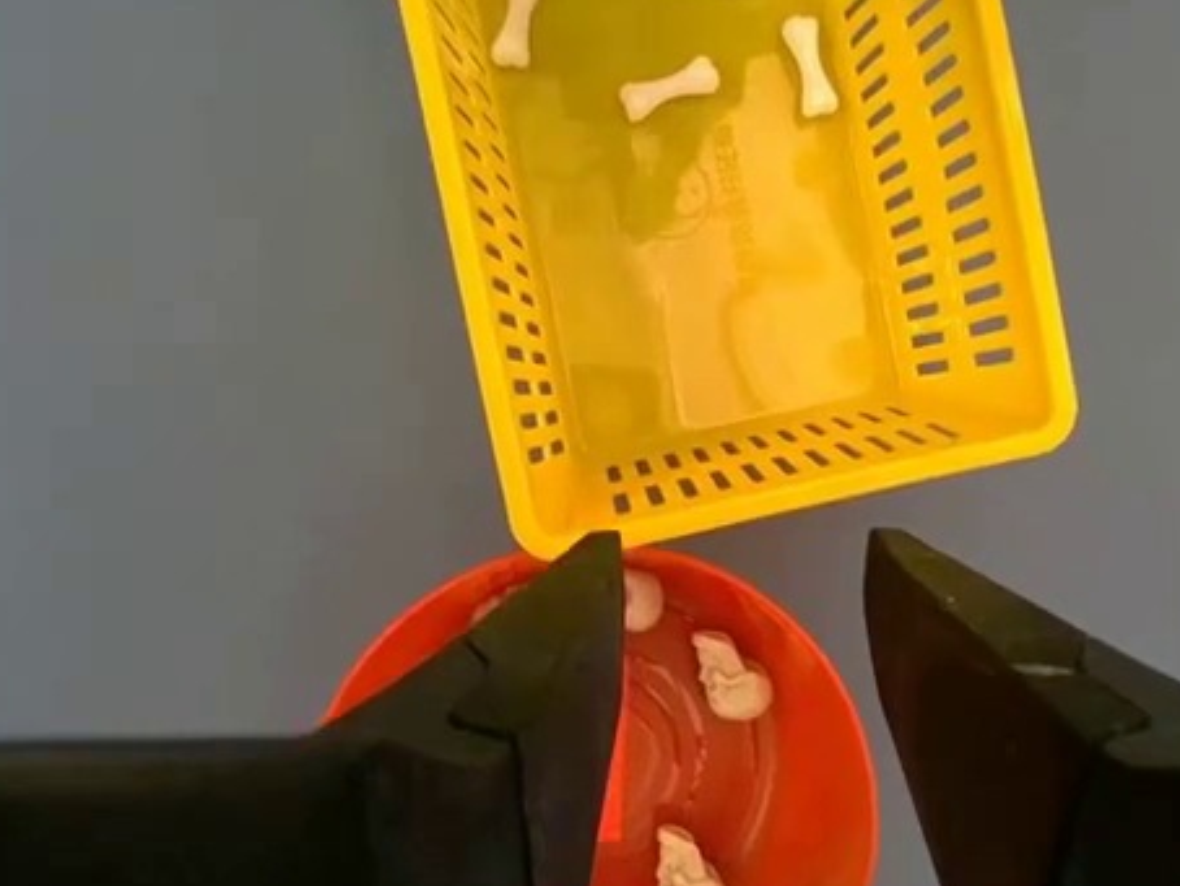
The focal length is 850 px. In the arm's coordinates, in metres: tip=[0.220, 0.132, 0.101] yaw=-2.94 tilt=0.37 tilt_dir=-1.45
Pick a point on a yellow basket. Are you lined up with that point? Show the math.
Yellow basket: at (757, 279)
Going straight down, the gripper lands at: (715, 538)
Gap right in the picture ≈ 0.014 m
Gap up in the picture ≈ 0.060 m
Picture right, in the arm's axes = (cos(yaw), sin(yaw)) = (cos(-2.94), sin(-2.94)) = (-0.980, -0.200)
Picture up, in the arm's axes = (-sin(yaw), cos(yaw)) = (0.200, -0.980)
Move = gap right × picture right + gap up × picture up = 0.014 × (-0.980, -0.200) + 0.060 × (0.200, -0.980) = (-0.002, -0.062) m
Target = tip + move = (0.220, 0.132) + (-0.002, -0.062) = (0.218, 0.070) m
Distance to move = √((-0.002)² + (-0.062)²) = 0.062 m
Lined up (within 0.02 m)? 0.062 ≥ 0.02, so no
